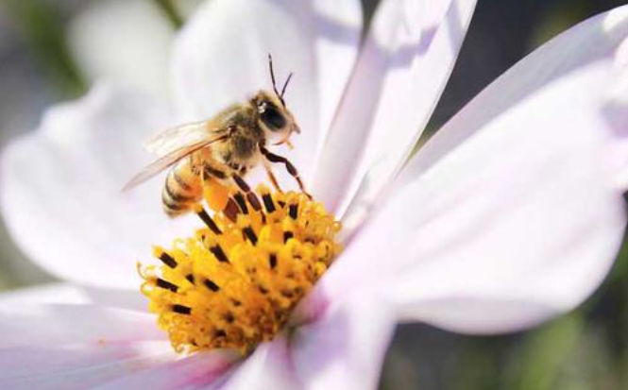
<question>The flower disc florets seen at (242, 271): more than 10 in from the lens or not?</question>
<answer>Nope</answer>
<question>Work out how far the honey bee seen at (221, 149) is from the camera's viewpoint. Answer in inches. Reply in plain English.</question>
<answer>Roughly 5.0 in.</answer>
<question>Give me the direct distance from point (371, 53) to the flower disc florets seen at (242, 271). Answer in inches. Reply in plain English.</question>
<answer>Close to 0.9 in.</answer>
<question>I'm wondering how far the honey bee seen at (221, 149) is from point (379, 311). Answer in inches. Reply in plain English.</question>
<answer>Roughly 1.4 in.</answer>
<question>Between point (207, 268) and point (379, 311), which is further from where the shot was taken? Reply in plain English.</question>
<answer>Point (207, 268) is the more distant one.</answer>
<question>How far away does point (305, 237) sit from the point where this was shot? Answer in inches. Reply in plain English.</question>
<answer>That's 4.9 in.</answer>
